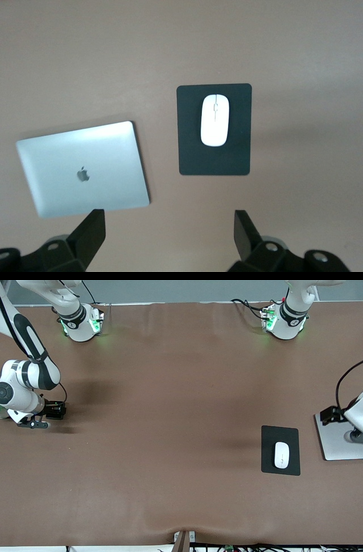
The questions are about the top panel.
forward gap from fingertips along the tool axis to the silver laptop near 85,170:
0.367 m
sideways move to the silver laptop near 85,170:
Left 0.229 m
